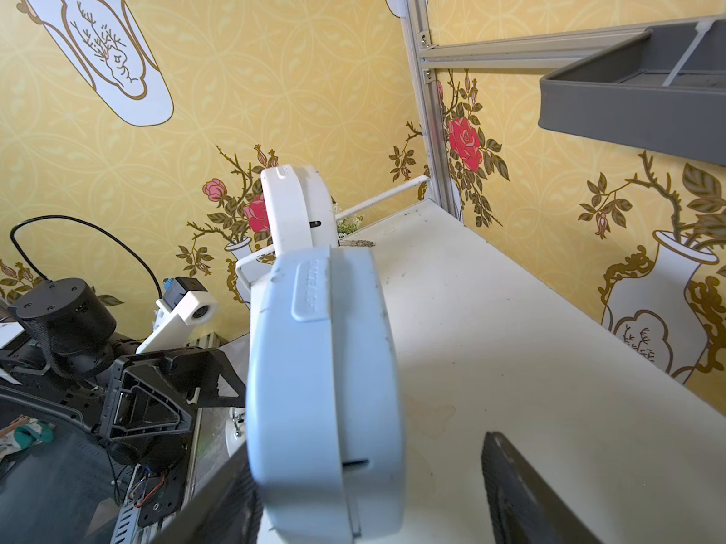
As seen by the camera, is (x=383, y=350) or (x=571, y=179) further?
(x=571, y=179)

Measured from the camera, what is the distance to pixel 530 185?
0.55 meters

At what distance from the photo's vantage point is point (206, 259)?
2.497ft

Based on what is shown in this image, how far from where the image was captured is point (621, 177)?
38.9 cm

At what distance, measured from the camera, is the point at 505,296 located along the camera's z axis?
0.20 metres

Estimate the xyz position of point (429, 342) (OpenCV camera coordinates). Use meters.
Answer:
(0.042, 0.040, 0.188)

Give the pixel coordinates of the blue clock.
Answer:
(325, 400)

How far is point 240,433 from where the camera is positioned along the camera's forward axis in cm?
55.8

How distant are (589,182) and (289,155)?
1.897 ft

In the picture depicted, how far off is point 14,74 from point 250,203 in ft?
1.33

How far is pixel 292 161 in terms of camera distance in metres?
0.71

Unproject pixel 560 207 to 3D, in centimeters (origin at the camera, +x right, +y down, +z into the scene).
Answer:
(33.3, -10.1, 50.9)

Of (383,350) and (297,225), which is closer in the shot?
(383,350)

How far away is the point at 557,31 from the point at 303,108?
1.555 feet

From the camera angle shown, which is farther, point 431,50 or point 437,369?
point 431,50

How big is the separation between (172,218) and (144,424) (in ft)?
1.68

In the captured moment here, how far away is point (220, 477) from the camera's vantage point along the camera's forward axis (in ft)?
0.26

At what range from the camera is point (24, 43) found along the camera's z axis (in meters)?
0.51
